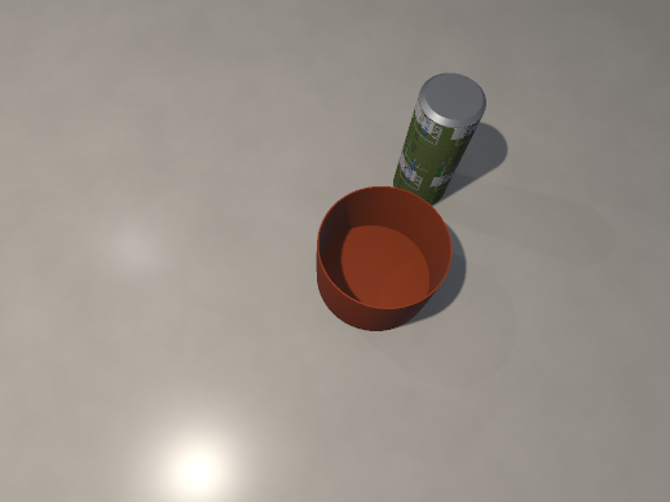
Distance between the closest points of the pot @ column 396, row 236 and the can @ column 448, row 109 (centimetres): 3 centimeters
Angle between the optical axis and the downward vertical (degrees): 24°
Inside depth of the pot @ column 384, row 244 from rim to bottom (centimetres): 7 centimeters
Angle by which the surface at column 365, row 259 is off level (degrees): 0°
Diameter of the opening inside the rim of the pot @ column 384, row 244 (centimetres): 11 centimeters
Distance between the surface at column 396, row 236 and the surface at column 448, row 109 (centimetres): 14 centimeters
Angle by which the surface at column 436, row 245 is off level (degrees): 89°
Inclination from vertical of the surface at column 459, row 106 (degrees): 90°
